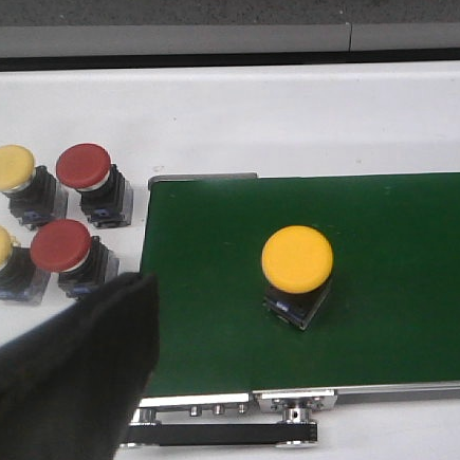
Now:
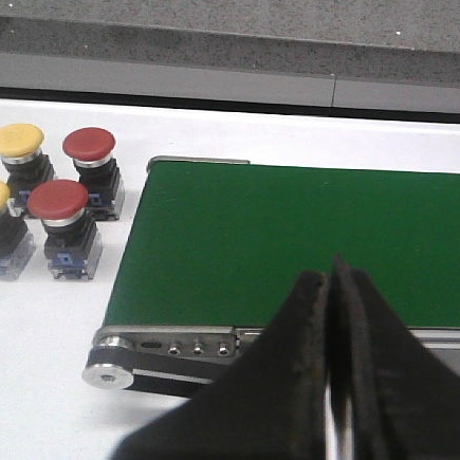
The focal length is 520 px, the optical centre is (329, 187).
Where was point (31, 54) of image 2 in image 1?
[5, 27]
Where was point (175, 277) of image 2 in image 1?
[188, 334]
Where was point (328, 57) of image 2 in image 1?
[340, 6]
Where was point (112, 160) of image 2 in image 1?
[112, 170]
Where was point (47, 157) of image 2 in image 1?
[44, 168]
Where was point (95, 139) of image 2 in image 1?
[90, 159]
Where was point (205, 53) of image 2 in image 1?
[197, 12]
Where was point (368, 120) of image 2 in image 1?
[391, 63]
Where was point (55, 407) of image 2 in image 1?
hidden
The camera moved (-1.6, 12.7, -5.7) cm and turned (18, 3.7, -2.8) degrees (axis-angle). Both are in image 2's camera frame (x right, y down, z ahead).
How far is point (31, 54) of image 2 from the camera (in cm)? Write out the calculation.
In image 1: (5, 27)
Lens distortion: small
With the camera's turn undone = (5, 27) rotated by (-18, -3.7, 2.8) degrees = (-21, 176)
Shift in y = 176 - 54 = 122 px
Pixels from centre = 176 - 187 = -11 px
Depth = (focal length * move down - pixels from centre * move ahead) / shift = (520 * 12.7 - (-11) * (-5.7)) / 122 = (6604 - 62.7) / 122 = 6541.3 / 122 = 53.6 cm
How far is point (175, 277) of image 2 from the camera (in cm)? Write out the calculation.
In image 1: (188, 334)
Lens distortion: small
With the camera's turn undone = (188, 334) rotated by (-18, -3.7, 2.8) degrees = (113, 531)
Shift in y = 531 - 277 = 254 px
Pixels from centre = 531 - 187 = 344 px
Depth = (focal length * move down - pixels from centre * move ahead) / shift = (520 * 12.7 - 344 * (-5.7)) / 254 = (6604 - (-1960.8)) / 254 = 8564.8 / 254 = 33.7 cm
